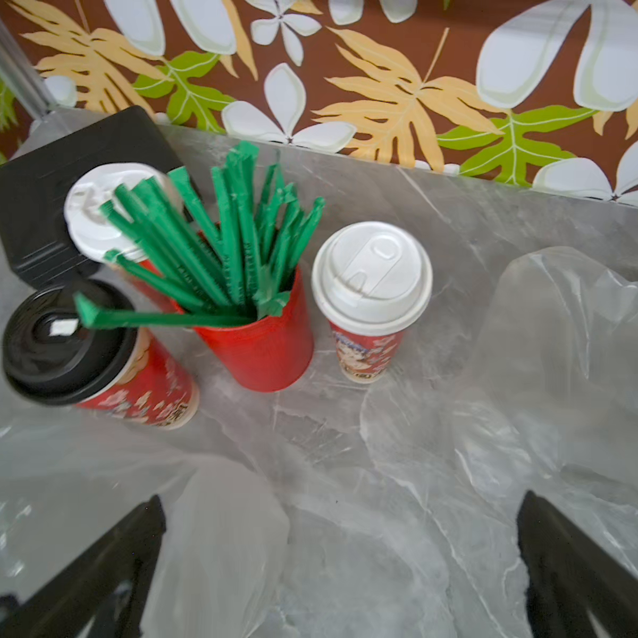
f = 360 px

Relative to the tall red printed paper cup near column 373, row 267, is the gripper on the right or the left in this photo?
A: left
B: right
A

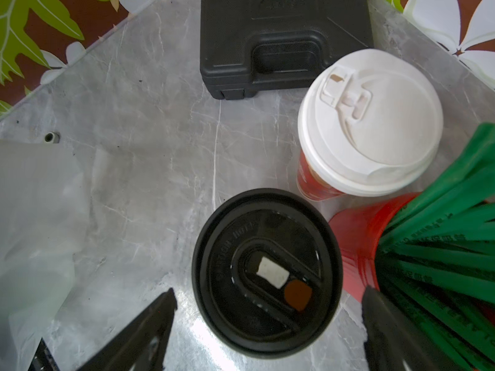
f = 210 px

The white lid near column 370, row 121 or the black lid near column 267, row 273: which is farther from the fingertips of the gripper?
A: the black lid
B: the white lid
B

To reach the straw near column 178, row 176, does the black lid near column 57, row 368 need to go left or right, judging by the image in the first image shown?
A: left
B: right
B

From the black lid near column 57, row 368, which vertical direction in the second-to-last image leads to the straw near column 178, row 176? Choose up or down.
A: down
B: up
B

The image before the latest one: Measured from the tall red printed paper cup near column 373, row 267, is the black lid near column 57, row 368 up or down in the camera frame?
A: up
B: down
B

